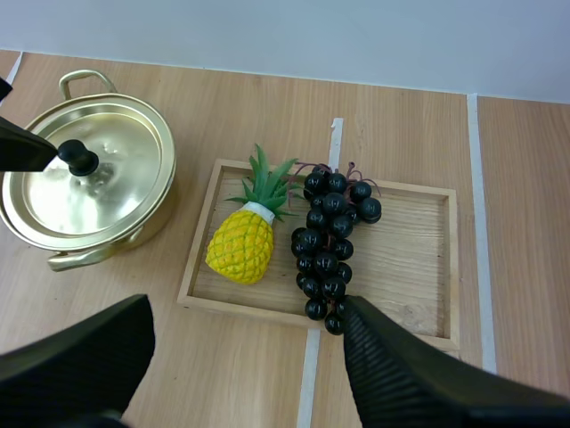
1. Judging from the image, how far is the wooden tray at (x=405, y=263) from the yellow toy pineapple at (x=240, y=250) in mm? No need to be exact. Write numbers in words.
one hundred sixty-seven millimetres
